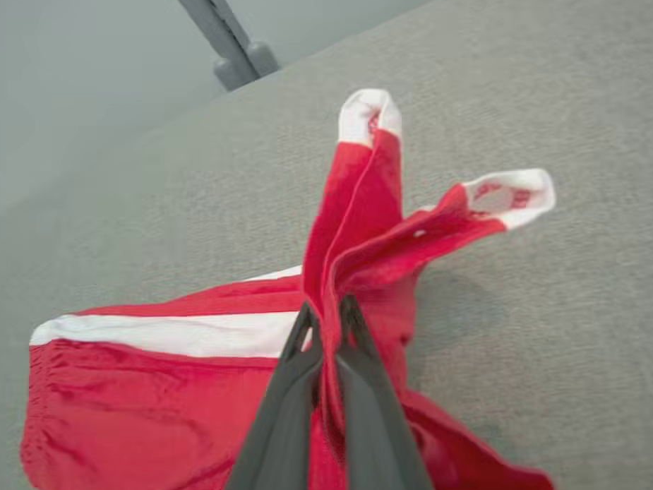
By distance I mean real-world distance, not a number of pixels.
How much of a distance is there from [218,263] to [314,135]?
126mm

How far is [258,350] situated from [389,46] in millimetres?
277

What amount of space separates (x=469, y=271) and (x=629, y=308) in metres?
0.070

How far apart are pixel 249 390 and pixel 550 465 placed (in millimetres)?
139

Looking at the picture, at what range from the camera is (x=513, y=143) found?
0.215m

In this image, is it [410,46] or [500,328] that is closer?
[500,328]

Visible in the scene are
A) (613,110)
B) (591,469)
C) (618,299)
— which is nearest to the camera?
(591,469)

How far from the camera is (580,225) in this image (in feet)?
0.581

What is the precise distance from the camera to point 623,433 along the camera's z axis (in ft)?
0.433

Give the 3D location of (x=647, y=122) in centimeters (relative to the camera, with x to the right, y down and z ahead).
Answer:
(17.6, -6.7, 19.2)

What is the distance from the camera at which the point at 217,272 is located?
0.819 ft

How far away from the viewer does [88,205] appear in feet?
1.234

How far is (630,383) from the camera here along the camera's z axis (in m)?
0.139

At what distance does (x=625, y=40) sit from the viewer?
22.4 centimetres

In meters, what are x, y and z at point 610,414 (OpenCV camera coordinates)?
(0.117, 0.070, 0.136)

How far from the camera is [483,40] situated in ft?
0.889

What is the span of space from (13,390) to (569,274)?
0.417m

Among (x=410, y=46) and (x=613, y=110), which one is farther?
(x=410, y=46)

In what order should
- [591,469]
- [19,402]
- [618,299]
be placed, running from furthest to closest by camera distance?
[19,402]
[618,299]
[591,469]

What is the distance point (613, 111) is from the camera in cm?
20.2

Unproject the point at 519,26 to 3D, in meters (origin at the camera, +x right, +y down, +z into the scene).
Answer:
(0.143, -0.161, 0.266)

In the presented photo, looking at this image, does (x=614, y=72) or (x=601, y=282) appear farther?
(x=614, y=72)

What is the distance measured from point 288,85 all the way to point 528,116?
0.214m
